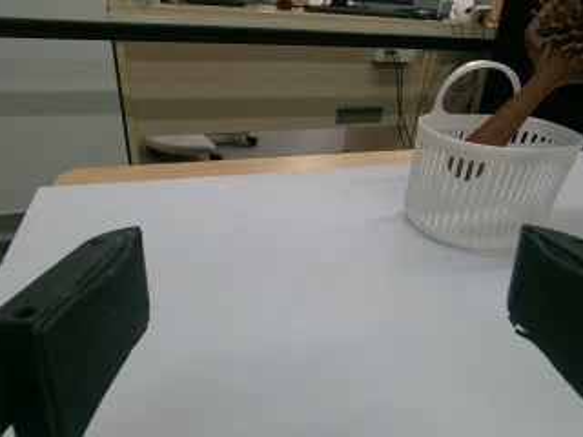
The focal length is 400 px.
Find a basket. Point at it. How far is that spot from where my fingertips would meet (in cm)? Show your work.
Where the fingertips would meet: pixel (318, 244), depth ≈ 11.4 cm
Basket: pixel (483, 188), depth ≈ 30.6 cm
Forward = object depth − fingertip depth = 30.6 − 11.4 = 19.2 cm
Right of the fingertips ≈ 14.5 cm
Down from the fingertips ≈ -3.1 cm
Total distance = √(forward² + right² + down²) = √(19.2² + 14.5² + (-3.1)²) = 24.3 cm
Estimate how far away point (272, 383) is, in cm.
21.1
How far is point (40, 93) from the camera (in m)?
1.191
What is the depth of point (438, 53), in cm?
156.0
